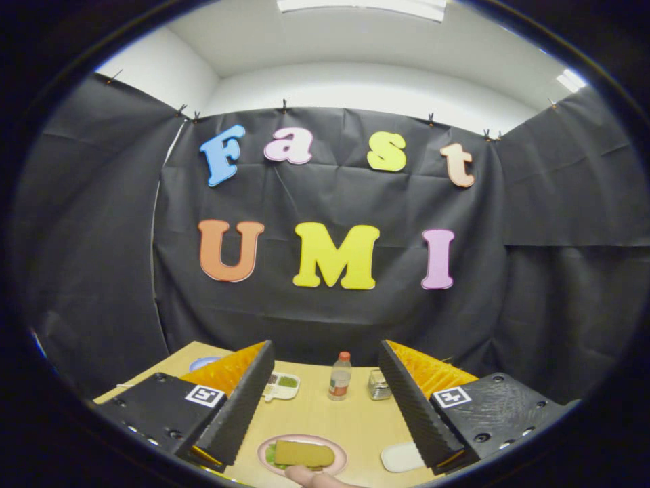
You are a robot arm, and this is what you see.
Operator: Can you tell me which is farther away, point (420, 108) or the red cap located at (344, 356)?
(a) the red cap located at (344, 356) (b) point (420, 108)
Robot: b
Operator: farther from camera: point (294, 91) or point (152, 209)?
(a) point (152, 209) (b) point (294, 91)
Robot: b
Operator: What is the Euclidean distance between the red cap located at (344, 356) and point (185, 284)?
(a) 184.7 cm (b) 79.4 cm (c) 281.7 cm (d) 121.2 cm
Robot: b
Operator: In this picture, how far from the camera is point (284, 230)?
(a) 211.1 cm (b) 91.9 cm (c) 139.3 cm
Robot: b
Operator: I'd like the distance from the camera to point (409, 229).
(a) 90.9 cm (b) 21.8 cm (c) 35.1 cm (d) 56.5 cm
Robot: a
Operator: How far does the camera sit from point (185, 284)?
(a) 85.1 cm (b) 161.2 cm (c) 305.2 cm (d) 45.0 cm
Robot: a
